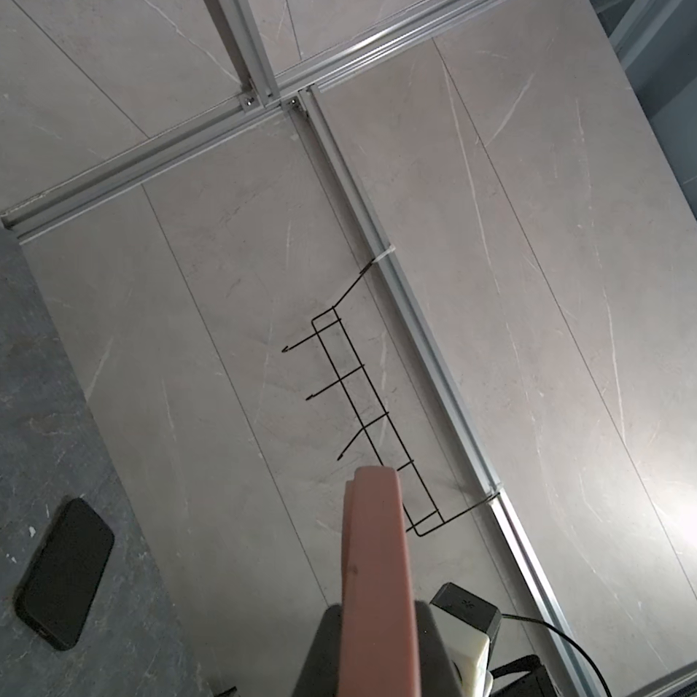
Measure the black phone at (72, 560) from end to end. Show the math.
True span ≈ 14.5 cm
Edge pixels: (40, 634), (94, 511)
Span in the image = √((94 − 40)² + (634 − 511)²) = 134 px
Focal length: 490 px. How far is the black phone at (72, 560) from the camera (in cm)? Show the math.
Depth = focal length × true span / span in the image = 490 × 14.5 / 134 = 53.0 cm
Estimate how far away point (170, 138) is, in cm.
74.2
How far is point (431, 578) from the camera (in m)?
0.735
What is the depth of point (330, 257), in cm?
76.3
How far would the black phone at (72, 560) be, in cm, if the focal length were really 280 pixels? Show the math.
Depth = focal length × true span / span in the image = 280 × 14.5 / 134 = 30.3 cm
